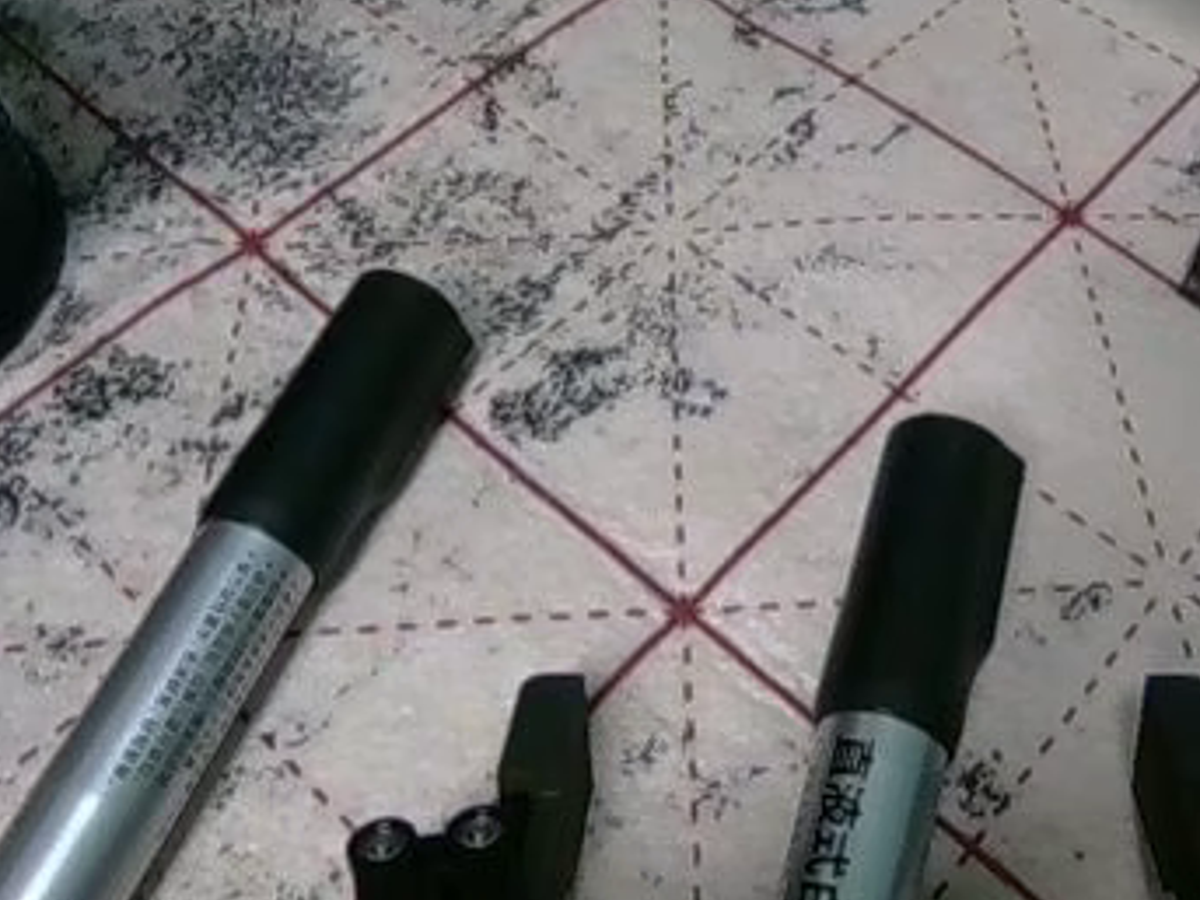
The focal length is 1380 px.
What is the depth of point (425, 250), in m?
0.229
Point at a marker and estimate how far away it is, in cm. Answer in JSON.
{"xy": [344, 432], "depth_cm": 18.9}
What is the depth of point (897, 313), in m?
0.225
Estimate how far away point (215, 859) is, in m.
0.167
